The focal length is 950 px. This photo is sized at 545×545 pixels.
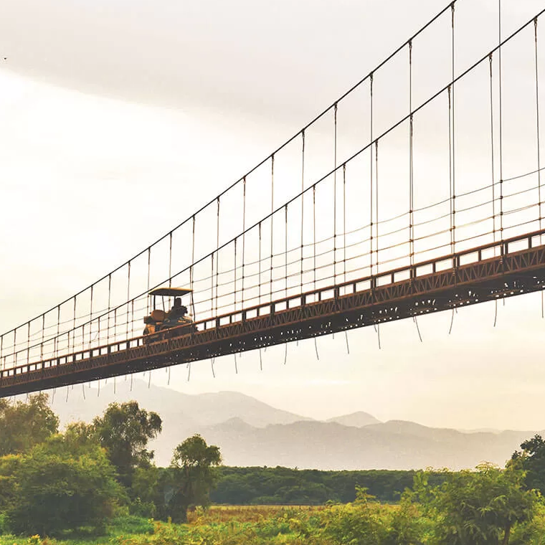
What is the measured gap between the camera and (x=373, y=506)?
1548 inches

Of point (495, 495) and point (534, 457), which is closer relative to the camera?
point (495, 495)

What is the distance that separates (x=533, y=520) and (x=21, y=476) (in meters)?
49.0

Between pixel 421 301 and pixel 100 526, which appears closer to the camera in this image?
pixel 421 301

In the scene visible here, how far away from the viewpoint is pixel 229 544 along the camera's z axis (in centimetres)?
3139

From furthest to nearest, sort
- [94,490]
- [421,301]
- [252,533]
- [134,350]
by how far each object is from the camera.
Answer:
1. [94,490]
2. [134,350]
3. [421,301]
4. [252,533]

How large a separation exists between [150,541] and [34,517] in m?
42.7

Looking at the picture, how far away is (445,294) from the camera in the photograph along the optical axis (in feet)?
126

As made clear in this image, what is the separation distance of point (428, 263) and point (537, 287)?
4876 mm

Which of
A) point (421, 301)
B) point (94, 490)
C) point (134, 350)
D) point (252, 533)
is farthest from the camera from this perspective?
point (94, 490)

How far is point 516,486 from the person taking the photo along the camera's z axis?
117ft

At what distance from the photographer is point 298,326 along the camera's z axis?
47.3 metres

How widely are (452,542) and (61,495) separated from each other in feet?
144

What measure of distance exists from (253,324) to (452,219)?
49.0 ft

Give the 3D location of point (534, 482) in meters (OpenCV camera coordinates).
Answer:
(18.15, 14.52, 65.29)

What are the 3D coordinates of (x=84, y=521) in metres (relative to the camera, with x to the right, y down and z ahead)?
(-14.18, 18.85, 72.59)

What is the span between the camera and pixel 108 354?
2508 inches

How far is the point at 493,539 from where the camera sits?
34.4m

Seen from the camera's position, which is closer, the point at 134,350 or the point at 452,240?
the point at 452,240

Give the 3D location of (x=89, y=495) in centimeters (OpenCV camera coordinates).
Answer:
(-1381, 1691, 7259)

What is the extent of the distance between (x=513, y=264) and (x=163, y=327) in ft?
95.8

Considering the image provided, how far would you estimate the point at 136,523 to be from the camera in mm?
76136

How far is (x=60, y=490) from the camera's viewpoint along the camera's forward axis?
7119 cm
